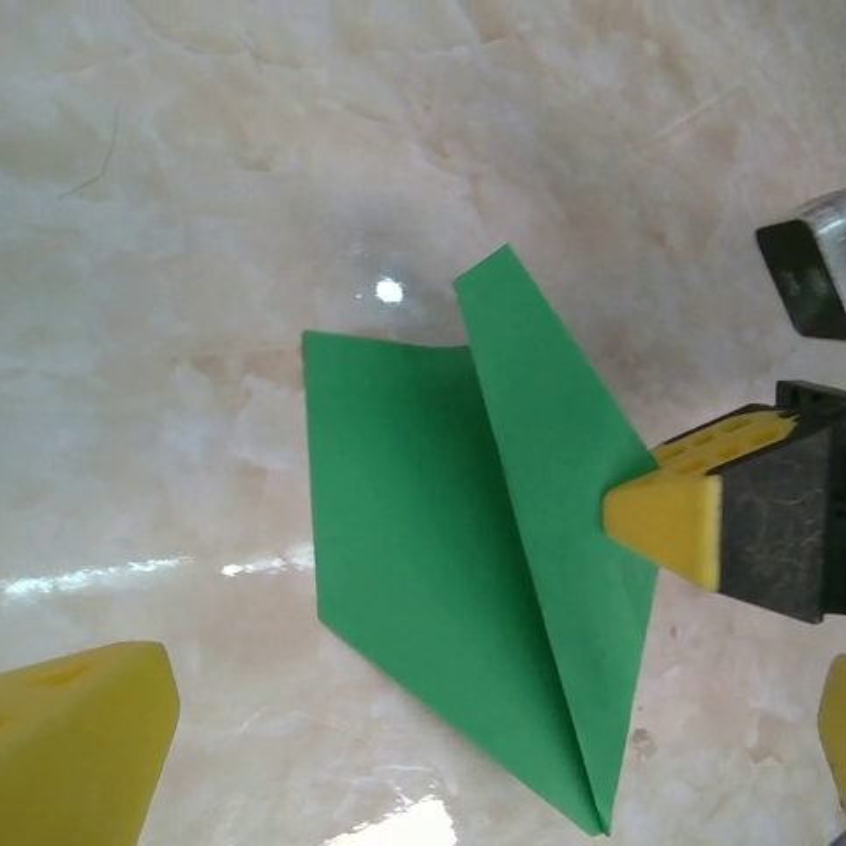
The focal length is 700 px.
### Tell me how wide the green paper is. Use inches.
~3.9in

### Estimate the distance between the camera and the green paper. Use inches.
~11.0in

